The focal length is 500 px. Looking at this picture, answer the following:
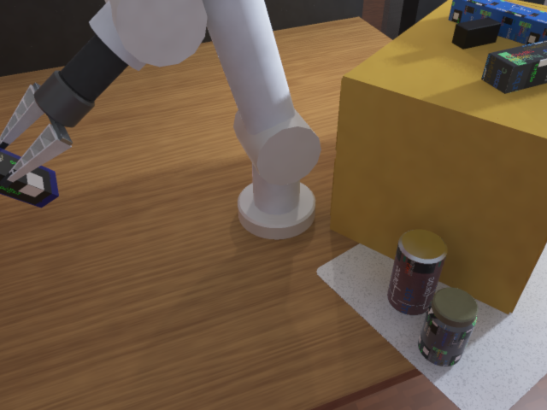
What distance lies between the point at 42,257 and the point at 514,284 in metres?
0.748

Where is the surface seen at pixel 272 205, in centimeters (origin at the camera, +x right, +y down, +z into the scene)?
(-0.2, 0.1, 85.6)

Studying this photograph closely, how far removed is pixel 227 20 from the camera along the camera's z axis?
0.626 metres

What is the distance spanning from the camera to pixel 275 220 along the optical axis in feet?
2.814

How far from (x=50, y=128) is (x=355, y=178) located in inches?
17.48

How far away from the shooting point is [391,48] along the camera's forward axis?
76.4 cm

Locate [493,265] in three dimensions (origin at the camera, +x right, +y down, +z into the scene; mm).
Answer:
(314, 86, 713)

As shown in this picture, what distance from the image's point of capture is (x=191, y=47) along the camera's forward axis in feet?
2.023

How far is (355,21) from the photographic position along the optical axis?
5.333 ft

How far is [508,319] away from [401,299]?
16.4 centimetres

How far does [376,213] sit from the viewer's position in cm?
79.9

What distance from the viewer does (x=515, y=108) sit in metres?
0.623

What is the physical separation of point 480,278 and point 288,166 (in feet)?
1.090

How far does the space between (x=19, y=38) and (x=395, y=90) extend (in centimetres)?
110.2

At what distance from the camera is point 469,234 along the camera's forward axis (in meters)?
0.710

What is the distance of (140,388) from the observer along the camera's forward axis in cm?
66.4

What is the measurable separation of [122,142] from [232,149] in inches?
9.80

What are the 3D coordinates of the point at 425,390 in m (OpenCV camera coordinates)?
(0.504, 0.618, 1.661)
